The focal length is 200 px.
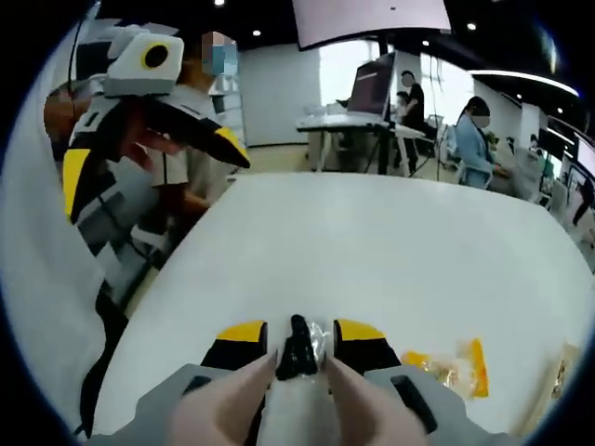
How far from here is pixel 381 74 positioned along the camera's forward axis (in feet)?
1.38

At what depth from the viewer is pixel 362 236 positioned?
0.769 ft

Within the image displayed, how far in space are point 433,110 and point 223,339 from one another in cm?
503.7

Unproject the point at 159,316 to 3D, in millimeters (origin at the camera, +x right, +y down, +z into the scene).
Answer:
(-138, 84, 142)

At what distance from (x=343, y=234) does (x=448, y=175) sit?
3610 mm

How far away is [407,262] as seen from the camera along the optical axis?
0.631 ft

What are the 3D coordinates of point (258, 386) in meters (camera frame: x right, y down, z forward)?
(-0.017, 0.063, 0.060)

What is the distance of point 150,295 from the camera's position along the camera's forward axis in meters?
0.16

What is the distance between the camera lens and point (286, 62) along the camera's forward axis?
2.99m

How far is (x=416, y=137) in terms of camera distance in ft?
4.90

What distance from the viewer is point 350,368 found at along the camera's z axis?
0.06 m

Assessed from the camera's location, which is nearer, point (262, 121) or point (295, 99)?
point (295, 99)

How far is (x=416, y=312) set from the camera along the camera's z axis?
14.2 cm

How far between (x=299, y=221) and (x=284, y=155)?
336.1cm

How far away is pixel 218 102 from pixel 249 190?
280.6cm

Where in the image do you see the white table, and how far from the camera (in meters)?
(372, 242), 0.225 meters
